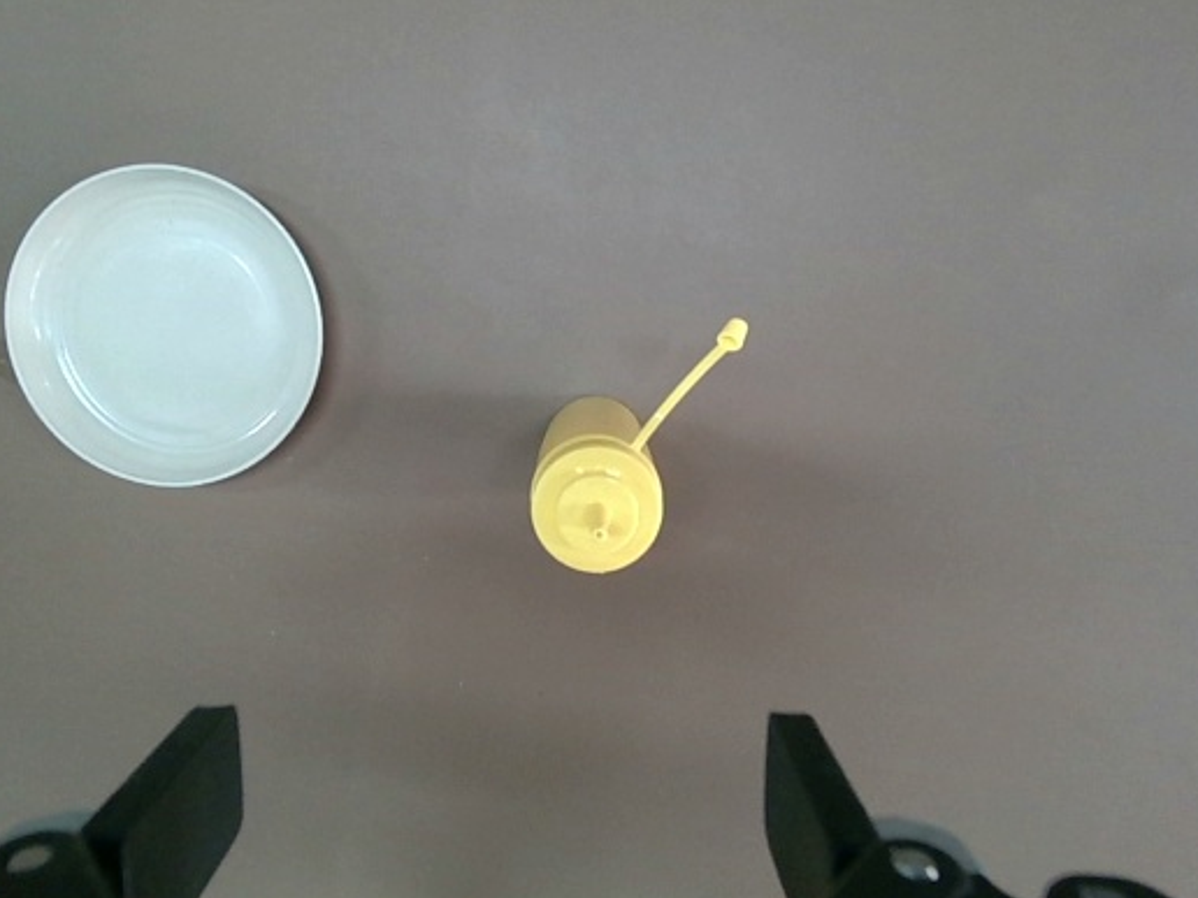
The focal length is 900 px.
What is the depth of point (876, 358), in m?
0.570
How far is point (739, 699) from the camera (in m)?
0.607
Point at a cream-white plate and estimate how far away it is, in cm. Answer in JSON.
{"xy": [163, 309], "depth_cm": 56.9}
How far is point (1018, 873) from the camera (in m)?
0.623
